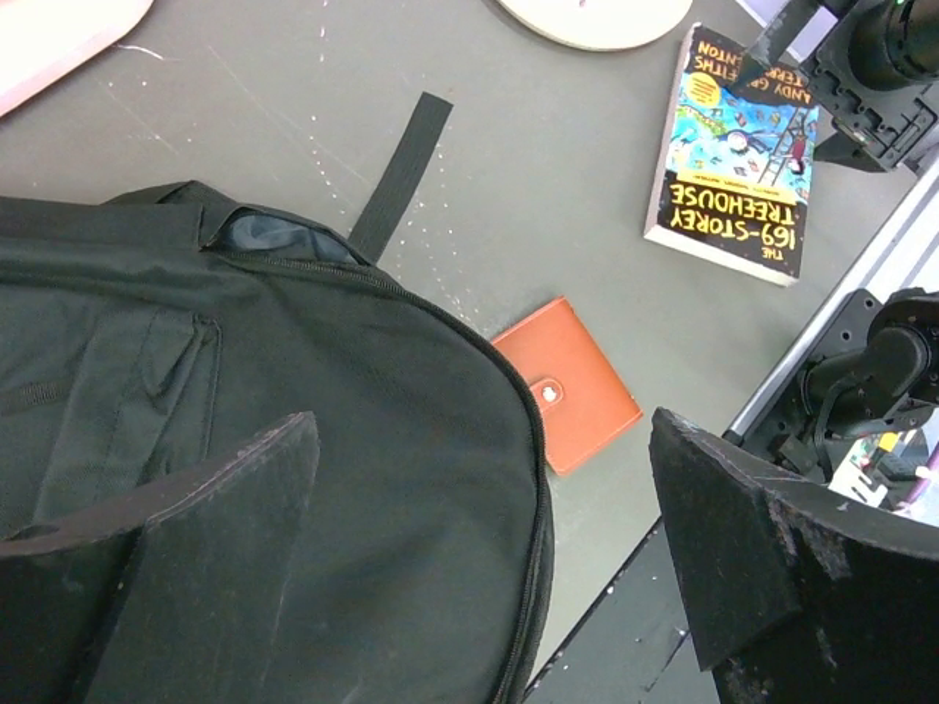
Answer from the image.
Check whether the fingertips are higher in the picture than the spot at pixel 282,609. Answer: Yes
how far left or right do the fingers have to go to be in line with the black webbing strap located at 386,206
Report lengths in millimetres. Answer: Left by 69 millimetres
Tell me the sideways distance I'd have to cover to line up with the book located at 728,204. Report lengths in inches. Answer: Right by 7.7 inches
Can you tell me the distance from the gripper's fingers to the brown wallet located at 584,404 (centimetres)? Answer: 26.2 centimetres
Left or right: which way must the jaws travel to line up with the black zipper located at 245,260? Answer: Left
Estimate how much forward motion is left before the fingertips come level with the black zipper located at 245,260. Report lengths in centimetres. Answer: 15.8 centimetres
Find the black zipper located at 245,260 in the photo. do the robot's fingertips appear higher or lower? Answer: Lower
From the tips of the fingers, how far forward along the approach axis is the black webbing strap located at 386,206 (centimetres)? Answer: 26.8 centimetres
